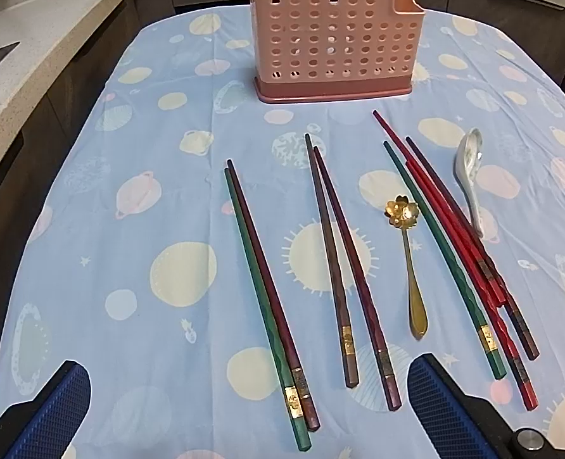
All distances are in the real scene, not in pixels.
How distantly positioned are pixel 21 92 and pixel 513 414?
1.894 ft

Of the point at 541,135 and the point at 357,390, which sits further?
the point at 541,135

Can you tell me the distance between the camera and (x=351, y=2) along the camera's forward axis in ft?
1.079

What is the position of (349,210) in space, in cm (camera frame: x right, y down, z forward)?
(5.5, -1.6, 31.4)

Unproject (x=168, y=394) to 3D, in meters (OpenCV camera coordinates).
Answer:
(-0.070, 0.102, 0.219)

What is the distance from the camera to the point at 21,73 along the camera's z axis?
1.306 feet

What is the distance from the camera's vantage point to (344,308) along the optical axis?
25.5cm

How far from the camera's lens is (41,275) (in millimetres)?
275

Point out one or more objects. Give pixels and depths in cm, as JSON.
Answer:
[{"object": "pink perforated utensil holder", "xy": [335, 35], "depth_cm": 35.6}, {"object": "white ceramic spoon", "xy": [471, 177], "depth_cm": 34.1}, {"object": "gold flower spoon", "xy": [410, 266], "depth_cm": 28.1}]

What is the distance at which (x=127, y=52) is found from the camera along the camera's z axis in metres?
0.525

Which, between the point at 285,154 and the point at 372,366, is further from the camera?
the point at 285,154

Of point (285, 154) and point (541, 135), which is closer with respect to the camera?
point (285, 154)

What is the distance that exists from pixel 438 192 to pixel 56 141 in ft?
1.653

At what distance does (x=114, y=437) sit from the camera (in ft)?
0.652

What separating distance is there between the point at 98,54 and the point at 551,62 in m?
1.285

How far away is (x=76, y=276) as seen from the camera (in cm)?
27.3

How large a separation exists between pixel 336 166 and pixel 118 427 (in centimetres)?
27.4

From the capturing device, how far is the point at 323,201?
12.51 inches
